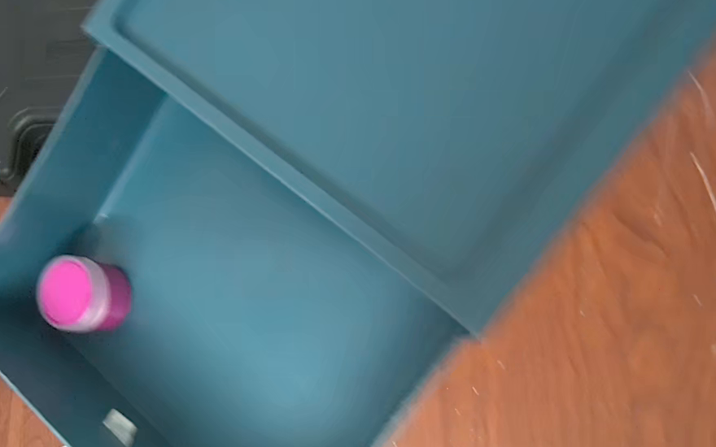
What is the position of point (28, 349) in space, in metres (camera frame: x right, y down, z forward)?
(-0.161, 0.056, 0.237)

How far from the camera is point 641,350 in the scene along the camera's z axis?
38.3cm

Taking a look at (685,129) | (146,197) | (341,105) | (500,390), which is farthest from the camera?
(685,129)

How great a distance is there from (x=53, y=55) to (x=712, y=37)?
39.6 cm

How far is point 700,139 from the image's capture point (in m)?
0.410

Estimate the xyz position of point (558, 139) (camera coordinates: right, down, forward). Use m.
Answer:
(0.058, -0.022, 0.189)

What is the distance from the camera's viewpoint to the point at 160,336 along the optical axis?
0.260 m

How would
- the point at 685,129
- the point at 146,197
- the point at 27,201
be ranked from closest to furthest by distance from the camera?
the point at 27,201 → the point at 146,197 → the point at 685,129

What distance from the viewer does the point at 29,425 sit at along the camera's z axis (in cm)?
39.7

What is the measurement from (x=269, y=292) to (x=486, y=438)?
20.3 centimetres

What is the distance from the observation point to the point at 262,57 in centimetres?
20.6

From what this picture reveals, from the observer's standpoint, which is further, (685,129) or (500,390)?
(685,129)

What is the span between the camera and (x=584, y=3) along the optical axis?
0.652 feet

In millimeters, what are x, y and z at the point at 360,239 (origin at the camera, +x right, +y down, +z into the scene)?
(-1, 6, 186)

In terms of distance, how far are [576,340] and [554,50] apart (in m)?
0.240

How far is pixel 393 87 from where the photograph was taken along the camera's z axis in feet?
0.652

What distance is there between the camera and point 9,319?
0.801 feet

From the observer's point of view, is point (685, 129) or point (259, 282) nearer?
point (259, 282)

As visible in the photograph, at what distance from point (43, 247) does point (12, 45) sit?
0.771ft

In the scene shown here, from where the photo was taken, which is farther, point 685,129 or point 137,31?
point 685,129

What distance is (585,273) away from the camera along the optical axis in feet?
1.298

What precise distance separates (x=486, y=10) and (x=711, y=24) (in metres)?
0.061

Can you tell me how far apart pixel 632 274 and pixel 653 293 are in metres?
0.016
